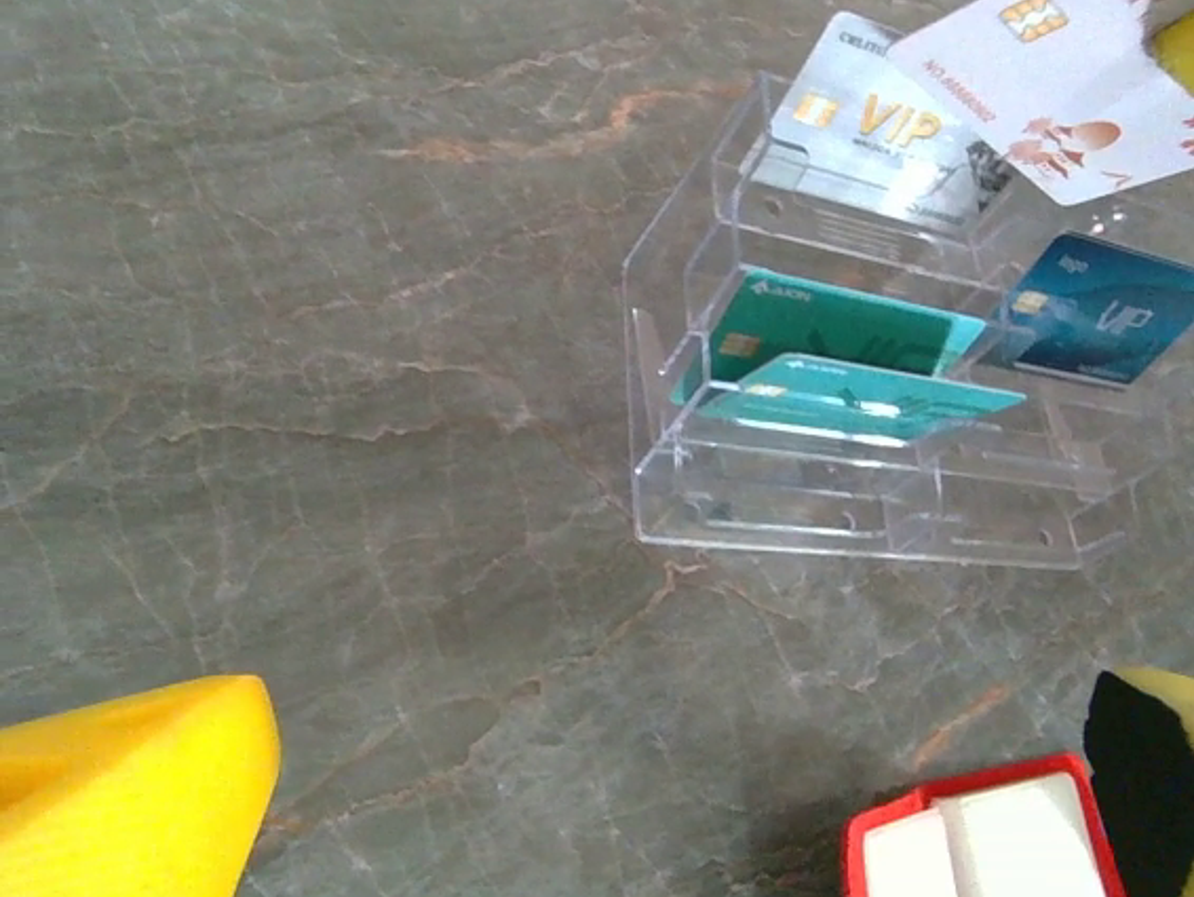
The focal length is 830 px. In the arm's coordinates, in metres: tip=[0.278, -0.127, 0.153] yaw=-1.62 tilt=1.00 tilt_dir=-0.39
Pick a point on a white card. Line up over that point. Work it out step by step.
White card: pixel (1051, 87)
Where the gripper would land: (422, 777)
Offset right in the image ≈ 0.085 m
Offset up in the image ≈ 0.128 m
Image right, in the arm's axes = (cos(yaw), sin(yaw)) = (cos(-1.62), sin(-1.62)) = (-0.049, -0.999)
Image up, in the arm's axes = (-sin(yaw), cos(yaw)) = (0.999, -0.049)
Move = offset right * image right + offset up * image up = 0.085 * (-0.049, -0.999) + 0.128 * (0.999, -0.049) = (0.124, -0.091) m
Target = tip + move = (0.278, -0.127) + (0.124, -0.091) = (0.402, -0.218) m
Distance to move = sqrt(0.124^2 + (-0.091)^2) = 0.154 m
Lined up before moving (within 0.02 m)? 0.154 >= 0.02, so no
